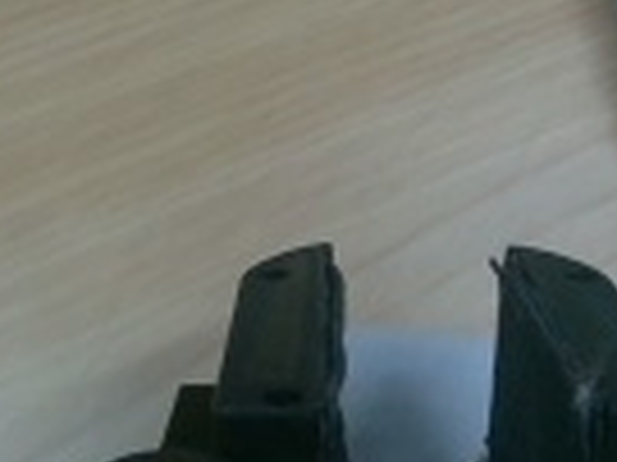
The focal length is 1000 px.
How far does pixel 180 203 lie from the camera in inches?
5.72

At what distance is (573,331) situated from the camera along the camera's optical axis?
0.083m

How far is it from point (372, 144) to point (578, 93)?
34 millimetres

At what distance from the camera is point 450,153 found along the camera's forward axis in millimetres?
150

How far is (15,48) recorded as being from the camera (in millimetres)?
160

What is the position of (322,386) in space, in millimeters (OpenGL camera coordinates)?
(1, -12, -76)

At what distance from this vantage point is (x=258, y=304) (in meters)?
0.088

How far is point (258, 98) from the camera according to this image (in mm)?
156

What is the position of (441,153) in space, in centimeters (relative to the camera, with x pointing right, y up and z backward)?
(2.0, 1.1, -15.0)

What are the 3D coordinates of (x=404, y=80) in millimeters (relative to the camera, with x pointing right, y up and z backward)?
(15, 23, -158)

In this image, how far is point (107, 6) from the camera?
165 mm

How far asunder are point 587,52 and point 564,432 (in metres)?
0.099

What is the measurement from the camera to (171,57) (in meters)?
0.160

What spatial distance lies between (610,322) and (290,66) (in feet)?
0.285

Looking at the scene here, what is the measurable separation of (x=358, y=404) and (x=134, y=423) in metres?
0.030

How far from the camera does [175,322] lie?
0.135m
